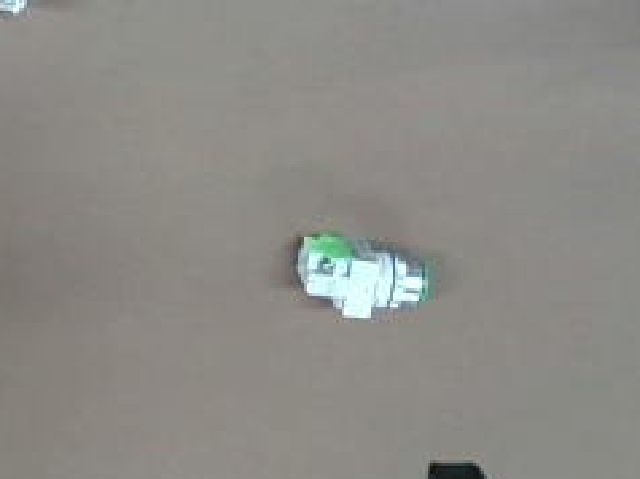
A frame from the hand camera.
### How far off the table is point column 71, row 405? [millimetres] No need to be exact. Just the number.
0

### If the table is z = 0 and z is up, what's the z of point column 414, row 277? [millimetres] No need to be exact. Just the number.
25

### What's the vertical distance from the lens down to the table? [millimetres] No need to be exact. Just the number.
517

